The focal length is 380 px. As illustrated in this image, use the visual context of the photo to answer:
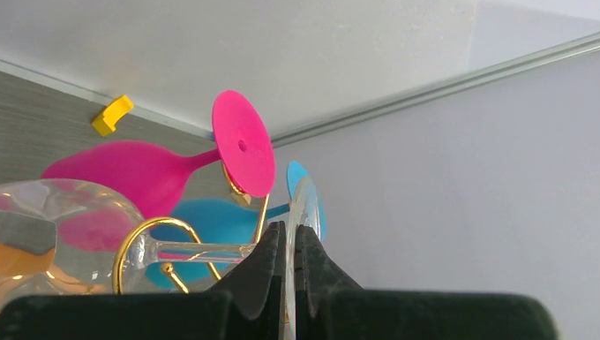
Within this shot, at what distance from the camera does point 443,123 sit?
944 mm

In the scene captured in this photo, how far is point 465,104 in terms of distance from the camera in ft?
3.05

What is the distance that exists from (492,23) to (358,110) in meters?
0.37

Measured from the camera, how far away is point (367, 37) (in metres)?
0.64

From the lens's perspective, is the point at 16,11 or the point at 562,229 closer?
the point at 16,11

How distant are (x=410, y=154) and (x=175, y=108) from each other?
0.57 metres

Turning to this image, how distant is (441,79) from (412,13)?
13.91 inches

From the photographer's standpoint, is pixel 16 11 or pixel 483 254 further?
pixel 483 254

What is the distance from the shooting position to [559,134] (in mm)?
855

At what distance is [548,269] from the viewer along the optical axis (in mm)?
834

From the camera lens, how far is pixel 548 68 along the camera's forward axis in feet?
2.88

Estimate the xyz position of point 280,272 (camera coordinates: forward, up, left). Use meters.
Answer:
(0.091, -0.025, 0.005)

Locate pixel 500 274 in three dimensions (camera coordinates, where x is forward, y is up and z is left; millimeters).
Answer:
(864, -238, -458)

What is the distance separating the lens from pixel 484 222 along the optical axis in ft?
2.91

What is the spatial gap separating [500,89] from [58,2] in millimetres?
889

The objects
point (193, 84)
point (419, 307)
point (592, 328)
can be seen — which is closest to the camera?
point (419, 307)

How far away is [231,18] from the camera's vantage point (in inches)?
20.08

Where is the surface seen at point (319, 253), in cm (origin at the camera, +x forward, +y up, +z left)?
(10.5, -2.3, -0.5)

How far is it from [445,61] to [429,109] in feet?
0.56

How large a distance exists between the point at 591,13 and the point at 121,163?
881 millimetres

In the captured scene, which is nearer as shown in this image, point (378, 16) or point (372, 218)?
point (378, 16)

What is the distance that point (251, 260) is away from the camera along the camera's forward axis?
9.9cm

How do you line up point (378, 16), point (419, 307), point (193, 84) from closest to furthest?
point (419, 307)
point (378, 16)
point (193, 84)
